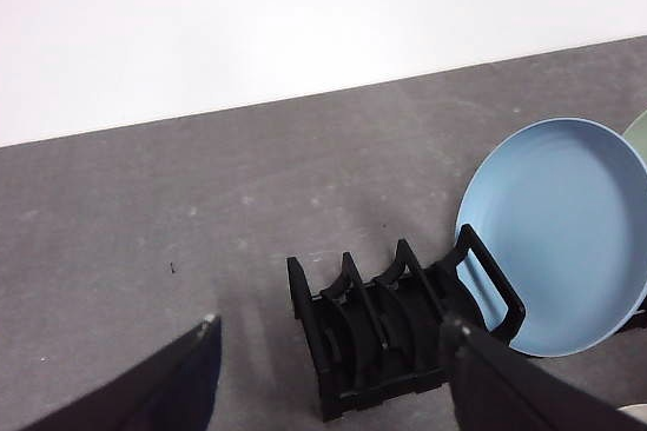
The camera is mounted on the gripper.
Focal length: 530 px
Operator: fingertips to the light blue plate seen at 558,230, forward component along the gripper's axis only? (in centimeters) Round it. Write numbers in words.
Robot: Thirty-three centimetres.
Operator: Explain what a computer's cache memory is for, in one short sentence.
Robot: It keeps frequently used data close to the processor so it can be reached faster.
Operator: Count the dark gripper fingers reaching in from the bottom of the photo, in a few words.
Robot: Two gripper fingers
Operator: left or right to line up w/ the rack seen at 375,335?
Robot: Right.
Operator: I need the approach-axis distance from the fingertips to the rack seen at 375,335. (in centimeters) Round it. Write numbers in words.
Robot: Twenty-six centimetres.
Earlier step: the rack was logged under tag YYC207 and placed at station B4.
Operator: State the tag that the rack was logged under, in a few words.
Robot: YYC207
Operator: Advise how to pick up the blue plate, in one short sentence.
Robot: Grip it gently by its rim and lift it without knocking the black rack.
Operator: According to the camera on the gripper, do we move up or down to point at the rack seen at 375,335?
Robot: Down.
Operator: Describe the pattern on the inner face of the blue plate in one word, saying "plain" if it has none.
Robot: Plain
